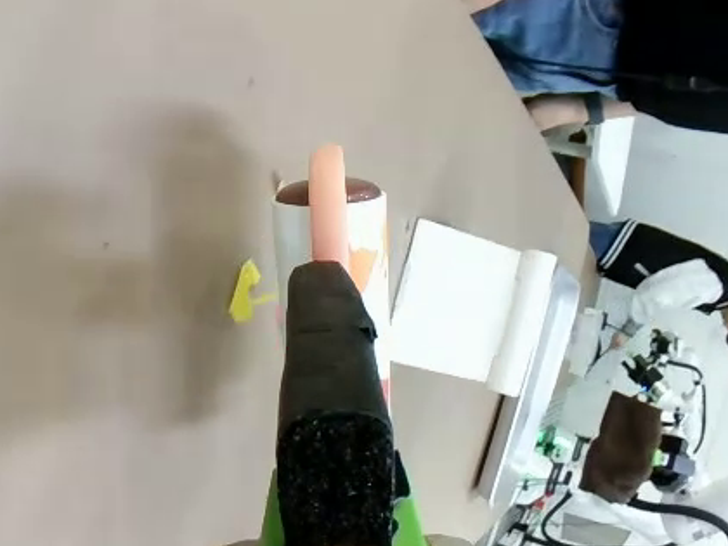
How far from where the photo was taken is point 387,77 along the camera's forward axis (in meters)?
0.36

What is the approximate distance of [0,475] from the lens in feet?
0.60

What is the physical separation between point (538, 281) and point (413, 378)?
0.13 meters

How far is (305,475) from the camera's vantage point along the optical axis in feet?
0.32

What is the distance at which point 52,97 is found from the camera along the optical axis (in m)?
0.18

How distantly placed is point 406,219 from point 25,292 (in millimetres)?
282

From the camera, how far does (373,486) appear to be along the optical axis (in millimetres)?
97

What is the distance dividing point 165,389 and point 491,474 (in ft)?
2.17

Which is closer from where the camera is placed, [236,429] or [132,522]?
[132,522]

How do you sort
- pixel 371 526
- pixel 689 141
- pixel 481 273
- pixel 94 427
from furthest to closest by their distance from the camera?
pixel 689 141, pixel 481 273, pixel 94 427, pixel 371 526

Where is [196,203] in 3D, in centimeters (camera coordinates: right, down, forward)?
(-6.7, -2.8, 24.5)

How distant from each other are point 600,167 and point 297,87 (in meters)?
1.07

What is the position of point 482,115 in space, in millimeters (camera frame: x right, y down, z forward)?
(102, -133, 516)

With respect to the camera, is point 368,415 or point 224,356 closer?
point 368,415

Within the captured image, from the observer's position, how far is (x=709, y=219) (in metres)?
3.52

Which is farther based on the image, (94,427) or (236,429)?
(236,429)

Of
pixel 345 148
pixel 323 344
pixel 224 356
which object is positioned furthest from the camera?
pixel 345 148

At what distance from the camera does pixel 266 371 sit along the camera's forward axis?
0.32 metres

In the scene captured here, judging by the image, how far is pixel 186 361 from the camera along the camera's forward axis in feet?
0.85

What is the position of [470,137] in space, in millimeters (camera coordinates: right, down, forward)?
(87, -109, 499)

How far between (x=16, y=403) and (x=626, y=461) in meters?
0.89

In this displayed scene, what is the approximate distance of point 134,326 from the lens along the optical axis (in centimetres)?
22.9

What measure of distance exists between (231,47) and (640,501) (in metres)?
1.04
